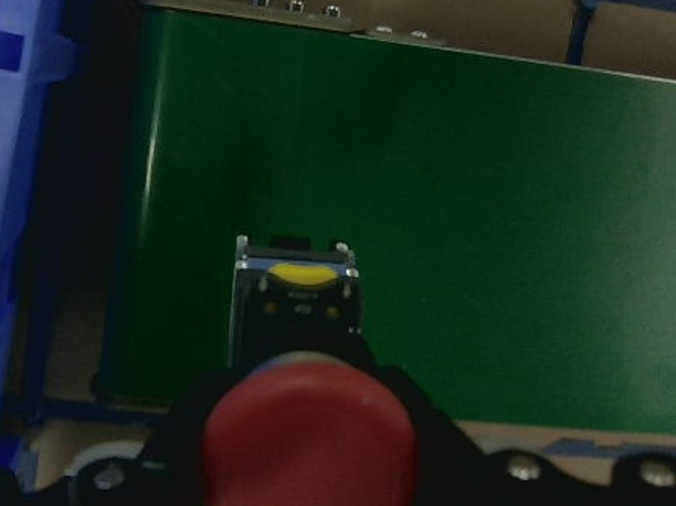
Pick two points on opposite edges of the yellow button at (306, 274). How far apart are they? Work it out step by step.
Actual size ≈ 1.6 cm
Edge pixels: (269, 272), (336, 277)
Apparent size = √((336 − 269)² + (277 − 272)²) = 67 px
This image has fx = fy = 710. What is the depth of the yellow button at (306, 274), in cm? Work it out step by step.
Depth = focal length × actual size ÷ apparent size = 710 × 1.6 ÷ 67 = 17.0 cm
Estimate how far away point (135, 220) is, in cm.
27.0
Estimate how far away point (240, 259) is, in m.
0.183
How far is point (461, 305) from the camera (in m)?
0.287
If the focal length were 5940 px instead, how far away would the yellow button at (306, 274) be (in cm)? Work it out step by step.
Depth = focal length × actual size ÷ apparent size = 5940 × 1.6 ÷ 67 = 141.9 cm
